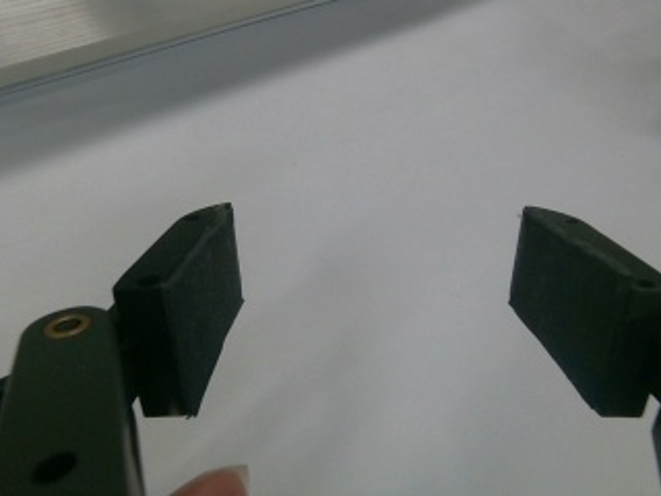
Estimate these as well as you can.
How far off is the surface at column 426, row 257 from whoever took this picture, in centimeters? 20.6 cm
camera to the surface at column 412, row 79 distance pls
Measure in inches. 11.0 in
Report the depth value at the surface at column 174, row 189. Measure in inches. 7.8 in
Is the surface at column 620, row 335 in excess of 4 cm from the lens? yes
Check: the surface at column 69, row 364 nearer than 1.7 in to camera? no
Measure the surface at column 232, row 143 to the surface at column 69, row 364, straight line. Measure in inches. 6.7 in
